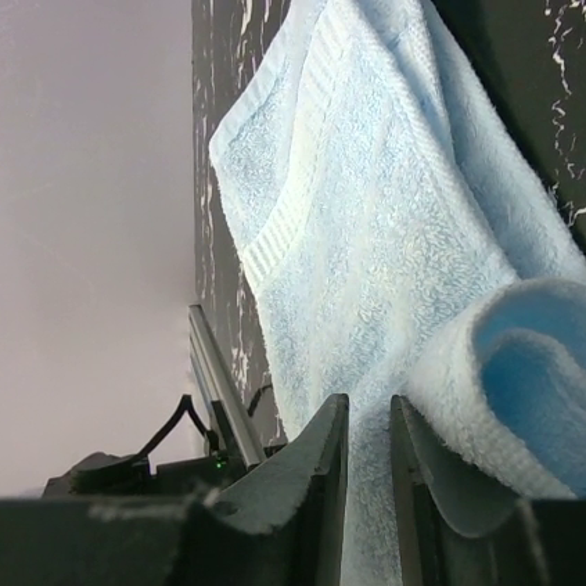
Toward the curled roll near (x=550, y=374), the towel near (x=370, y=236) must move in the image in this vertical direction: down.
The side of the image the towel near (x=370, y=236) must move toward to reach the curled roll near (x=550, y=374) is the right.
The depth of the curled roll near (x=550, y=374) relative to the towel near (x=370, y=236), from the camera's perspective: closer.
